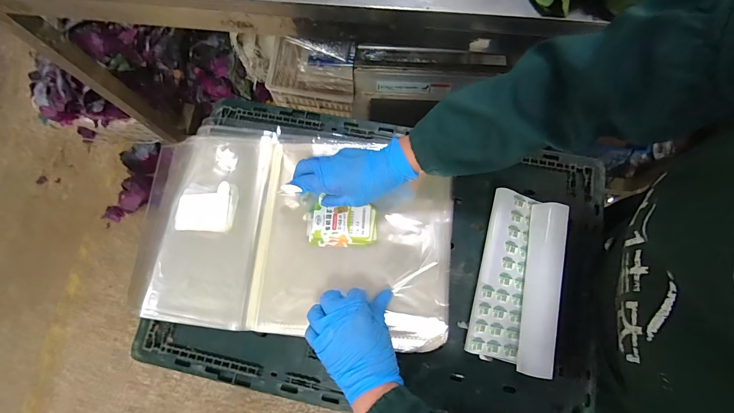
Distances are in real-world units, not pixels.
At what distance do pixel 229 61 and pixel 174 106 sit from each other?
0.939 ft

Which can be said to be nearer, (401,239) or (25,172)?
(401,239)

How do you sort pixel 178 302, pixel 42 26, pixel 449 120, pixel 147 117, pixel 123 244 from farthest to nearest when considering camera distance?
pixel 123 244 > pixel 147 117 > pixel 42 26 > pixel 178 302 > pixel 449 120

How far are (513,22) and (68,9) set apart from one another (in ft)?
2.669

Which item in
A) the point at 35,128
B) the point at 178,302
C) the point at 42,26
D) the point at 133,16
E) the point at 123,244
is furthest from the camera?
the point at 35,128

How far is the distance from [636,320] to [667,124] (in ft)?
0.530

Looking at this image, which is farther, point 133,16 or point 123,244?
point 123,244

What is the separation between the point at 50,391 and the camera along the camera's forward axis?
120.8cm

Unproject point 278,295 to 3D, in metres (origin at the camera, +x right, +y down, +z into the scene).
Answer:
(-0.117, 0.118, 0.436)

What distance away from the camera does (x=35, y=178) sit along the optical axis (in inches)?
54.91

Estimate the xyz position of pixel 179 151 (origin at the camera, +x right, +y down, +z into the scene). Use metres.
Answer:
(-0.294, -0.086, 0.516)

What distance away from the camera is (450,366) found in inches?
16.55

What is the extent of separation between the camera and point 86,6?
60.5 cm

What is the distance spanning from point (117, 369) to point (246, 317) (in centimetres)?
119.5

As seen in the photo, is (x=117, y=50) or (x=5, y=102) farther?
(x=5, y=102)

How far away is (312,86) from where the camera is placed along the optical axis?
4.367 ft

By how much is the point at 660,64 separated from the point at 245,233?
46.5 centimetres

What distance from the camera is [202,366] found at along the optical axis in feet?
1.418

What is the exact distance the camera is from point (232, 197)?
460 millimetres

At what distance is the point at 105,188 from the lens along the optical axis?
1381 millimetres

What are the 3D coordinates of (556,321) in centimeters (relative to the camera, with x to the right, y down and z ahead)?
(23.4, 14.2, 40.7)

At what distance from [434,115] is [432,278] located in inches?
8.13

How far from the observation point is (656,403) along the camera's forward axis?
0.243 meters
